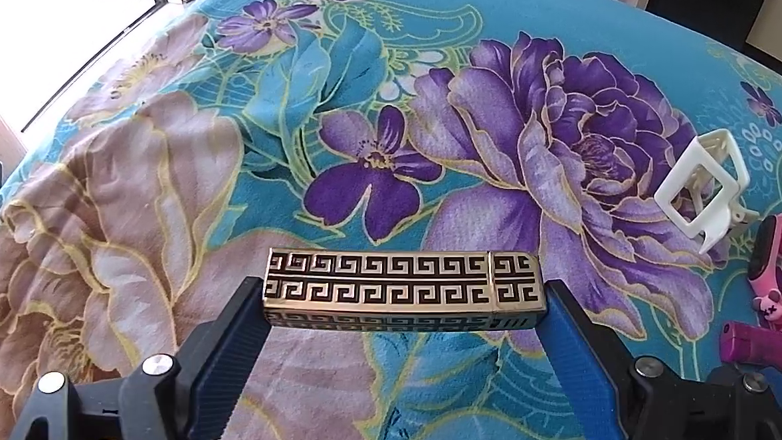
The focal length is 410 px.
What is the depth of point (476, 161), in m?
0.20
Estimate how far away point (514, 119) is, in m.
0.22
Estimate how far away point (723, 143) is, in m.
0.15
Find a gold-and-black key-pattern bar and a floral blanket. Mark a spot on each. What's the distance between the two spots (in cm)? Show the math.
Gold-and-black key-pattern bar: at (402, 288), depth ≈ 10.6 cm
Floral blanket: at (193, 181), depth ≈ 18.0 cm
Gap in the image plane ≈ 10.5 cm
Depth gap = 18.0 − 10.6 = 7.4 cm
Distance = √(gap in the image plane² + depth gap²) = √(10.5² + 7.4²) = 12.8 cm
